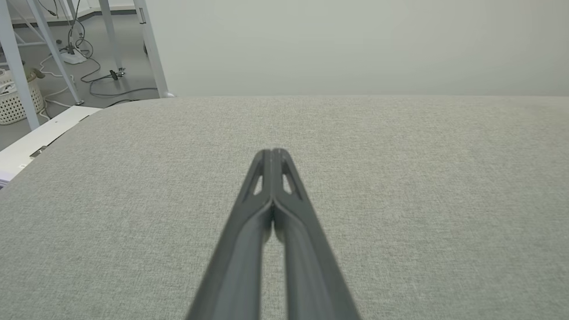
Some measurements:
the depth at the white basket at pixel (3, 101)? It's roughly 41.4 inches from the lens.
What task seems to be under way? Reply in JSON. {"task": "none apparent", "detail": "the gripper is empty over a bare surface"}
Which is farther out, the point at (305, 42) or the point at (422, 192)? The more distant is the point at (305, 42).
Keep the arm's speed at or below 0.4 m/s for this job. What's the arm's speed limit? 0.4 m/s
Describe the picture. A grey gripper points across an empty, grey fabric-like surface with a pale wall behind it and cables and a white basket on the floor at the upper left.
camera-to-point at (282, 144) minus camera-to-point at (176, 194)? That's about 2.2 inches.
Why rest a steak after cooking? Resting helps the meat hold on to its juices when it's cut.
